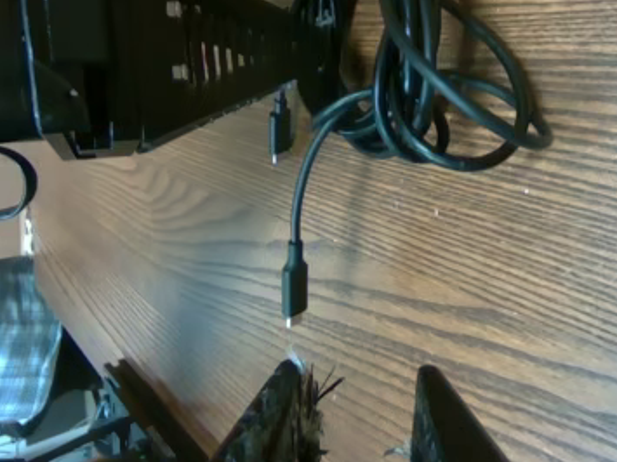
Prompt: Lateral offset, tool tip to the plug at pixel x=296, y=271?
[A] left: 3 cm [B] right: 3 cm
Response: [A] left: 3 cm

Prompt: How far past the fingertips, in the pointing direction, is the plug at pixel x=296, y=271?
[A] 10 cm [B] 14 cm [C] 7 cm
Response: [B] 14 cm

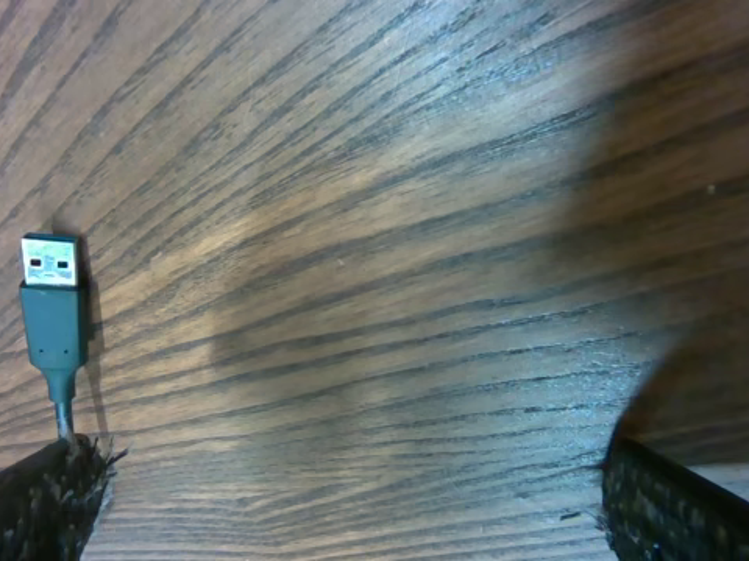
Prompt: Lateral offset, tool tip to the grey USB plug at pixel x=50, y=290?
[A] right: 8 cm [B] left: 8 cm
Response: [B] left: 8 cm

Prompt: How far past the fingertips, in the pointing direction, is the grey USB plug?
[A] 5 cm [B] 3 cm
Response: [A] 5 cm

